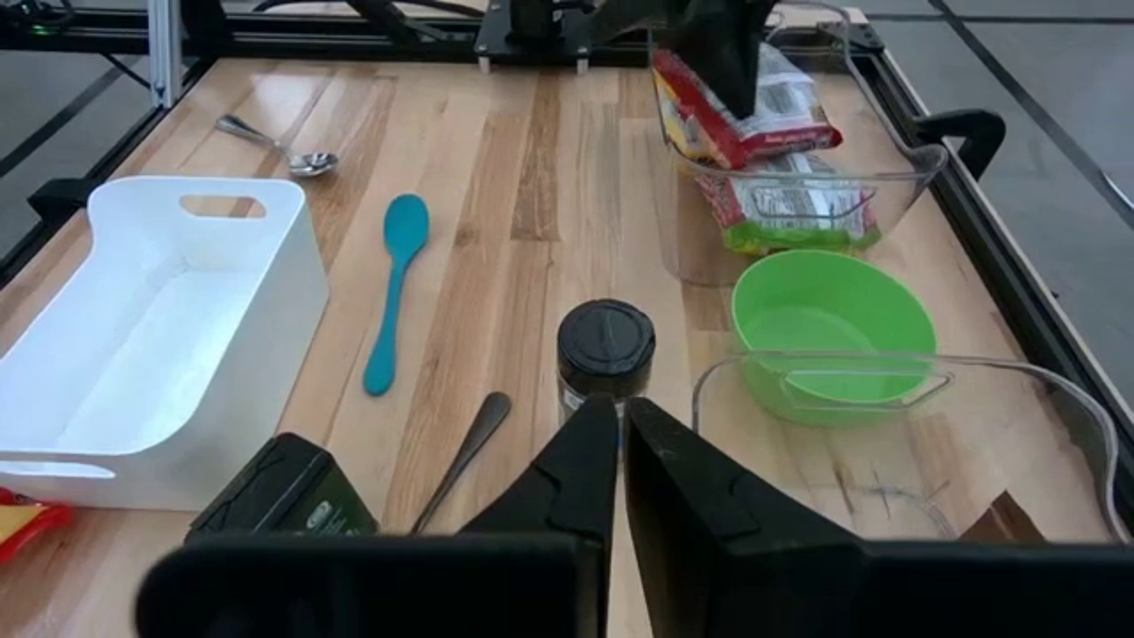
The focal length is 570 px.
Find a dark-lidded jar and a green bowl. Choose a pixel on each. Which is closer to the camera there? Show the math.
Dark-lidded jar: at (608, 342), depth ≈ 25.4 cm
Green bowl: at (817, 302), depth ≈ 39.6 cm
Compare the depths: 25.4 < 39.6
Closer: dark-lidded jar
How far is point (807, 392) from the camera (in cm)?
31.6
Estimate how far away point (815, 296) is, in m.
0.394
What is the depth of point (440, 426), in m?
0.348
